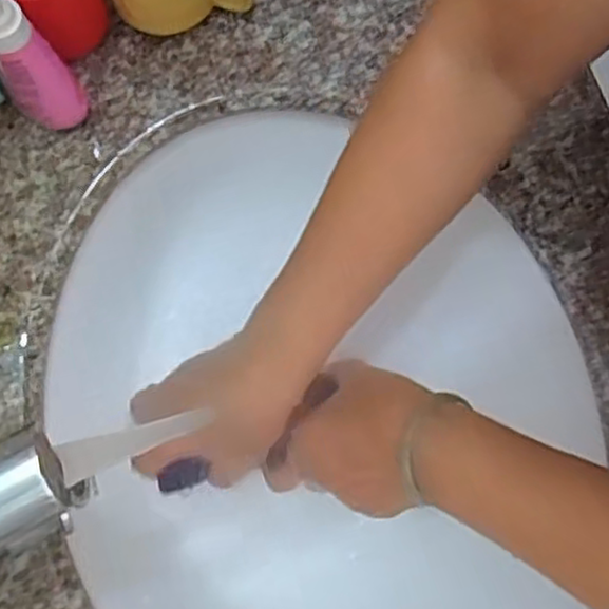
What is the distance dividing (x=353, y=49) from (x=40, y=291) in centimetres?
27.4

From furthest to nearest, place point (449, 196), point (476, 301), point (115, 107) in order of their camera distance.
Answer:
point (476, 301) → point (115, 107) → point (449, 196)

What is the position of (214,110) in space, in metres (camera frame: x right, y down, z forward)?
(-0.063, -0.139, 0.499)

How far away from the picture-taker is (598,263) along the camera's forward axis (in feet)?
1.62

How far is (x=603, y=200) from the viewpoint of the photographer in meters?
0.50

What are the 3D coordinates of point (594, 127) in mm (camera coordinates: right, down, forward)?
(201, -126, 510)

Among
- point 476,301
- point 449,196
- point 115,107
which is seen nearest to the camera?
point 449,196

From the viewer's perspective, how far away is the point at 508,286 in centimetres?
54.3

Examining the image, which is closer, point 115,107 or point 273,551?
point 115,107

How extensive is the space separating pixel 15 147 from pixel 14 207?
4.3cm

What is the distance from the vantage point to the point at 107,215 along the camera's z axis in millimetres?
527

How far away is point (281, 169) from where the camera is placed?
1.845 ft

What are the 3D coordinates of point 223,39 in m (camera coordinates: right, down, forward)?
(-0.058, -0.192, 0.501)

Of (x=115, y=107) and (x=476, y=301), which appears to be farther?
(x=476, y=301)

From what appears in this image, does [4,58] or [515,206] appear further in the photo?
[515,206]

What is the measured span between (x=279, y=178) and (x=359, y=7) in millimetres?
143

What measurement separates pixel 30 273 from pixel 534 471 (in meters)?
0.32

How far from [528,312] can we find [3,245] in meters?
0.37

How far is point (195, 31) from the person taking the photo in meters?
0.50

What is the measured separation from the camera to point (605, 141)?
510 millimetres

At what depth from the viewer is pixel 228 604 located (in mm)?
567

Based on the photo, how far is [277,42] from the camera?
1.653ft

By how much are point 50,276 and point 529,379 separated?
335 millimetres
